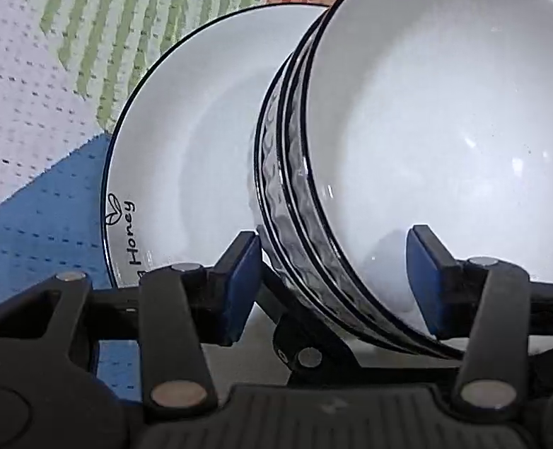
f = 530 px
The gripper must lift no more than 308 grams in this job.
Q1. what depth is pixel (x=136, y=202) at
Report lengths in cm.
A1. 19.1 cm.

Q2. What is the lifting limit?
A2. The lifting limit is 308 grams.

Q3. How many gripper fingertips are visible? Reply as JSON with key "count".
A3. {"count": 2}

Q4. Need to know how much deeper pixel (x=199, y=15) is than pixel (x=37, y=236). Report lengths in cm.
A4. 5.0 cm.

Q5. For this image, determine the depth of the plate at (x=183, y=135). Report lengths in cm.
A5. 19.9 cm.

Q6. What is the distance between the plate at (x=183, y=135) and pixel (x=31, y=129), measured point to point (cm)?
A6. 8.2 cm.

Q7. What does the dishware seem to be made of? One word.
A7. Ceramic

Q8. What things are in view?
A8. A plate, a stack of black-rimmed bowls, a patterned cloth and a black gripper are in view.

